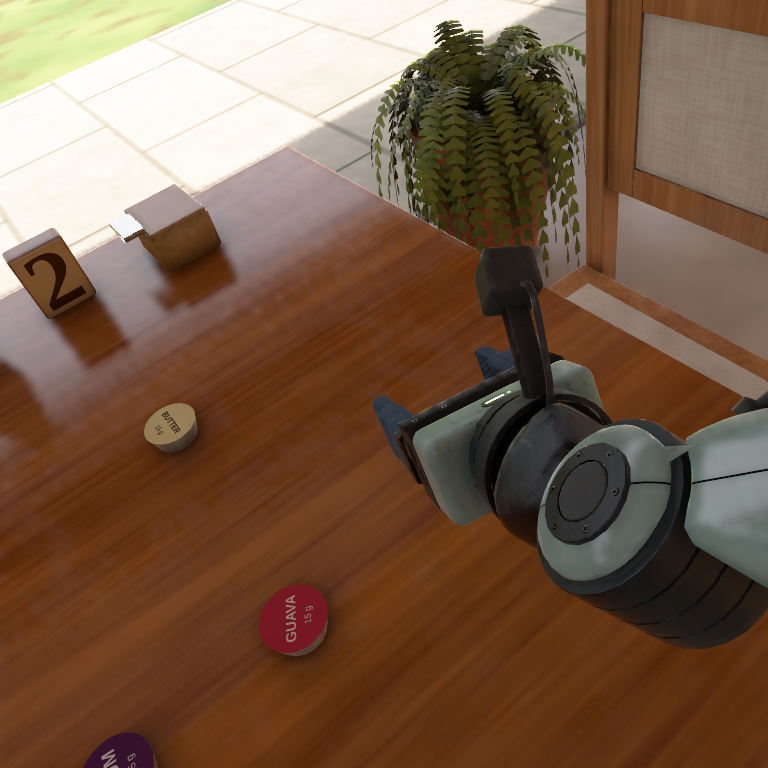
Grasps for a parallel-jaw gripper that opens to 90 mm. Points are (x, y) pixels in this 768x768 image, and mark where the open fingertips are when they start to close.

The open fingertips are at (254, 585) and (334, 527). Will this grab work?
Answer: No

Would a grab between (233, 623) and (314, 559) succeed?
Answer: No

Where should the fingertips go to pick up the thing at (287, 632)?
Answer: [[255, 660], [341, 594]]

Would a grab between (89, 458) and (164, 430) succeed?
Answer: No

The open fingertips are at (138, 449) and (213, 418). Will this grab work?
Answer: Yes

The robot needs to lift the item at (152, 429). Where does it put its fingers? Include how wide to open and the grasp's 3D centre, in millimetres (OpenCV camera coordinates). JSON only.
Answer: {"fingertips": [[141, 454], [209, 412]], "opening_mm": 66, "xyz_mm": [-178, 42, 593]}

